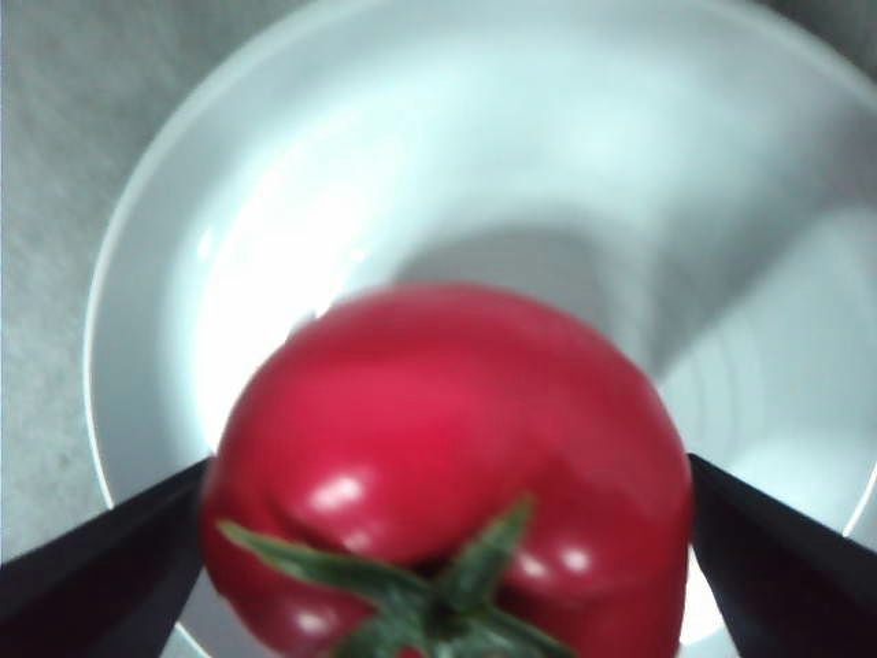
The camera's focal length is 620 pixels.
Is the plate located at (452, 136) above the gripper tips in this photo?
yes
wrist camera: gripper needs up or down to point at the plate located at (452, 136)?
up
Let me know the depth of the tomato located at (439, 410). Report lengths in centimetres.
8.0 cm
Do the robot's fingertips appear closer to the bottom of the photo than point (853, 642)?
no
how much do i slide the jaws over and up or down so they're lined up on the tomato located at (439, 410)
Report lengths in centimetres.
0.2 cm to the left / 3.3 cm up
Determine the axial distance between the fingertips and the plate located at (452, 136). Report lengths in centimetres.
3.0 cm
